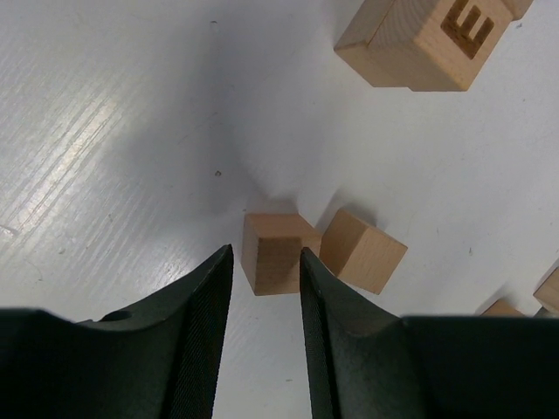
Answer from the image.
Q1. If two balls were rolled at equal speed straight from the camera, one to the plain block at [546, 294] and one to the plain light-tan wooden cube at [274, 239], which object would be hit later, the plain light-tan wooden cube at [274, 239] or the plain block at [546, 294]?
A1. the plain block

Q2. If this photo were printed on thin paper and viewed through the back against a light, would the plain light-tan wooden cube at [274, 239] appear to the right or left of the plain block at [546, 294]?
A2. right

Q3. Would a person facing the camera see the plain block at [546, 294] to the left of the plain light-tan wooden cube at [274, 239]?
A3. yes

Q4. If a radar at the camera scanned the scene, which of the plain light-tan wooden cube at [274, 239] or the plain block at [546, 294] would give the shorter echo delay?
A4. the plain light-tan wooden cube

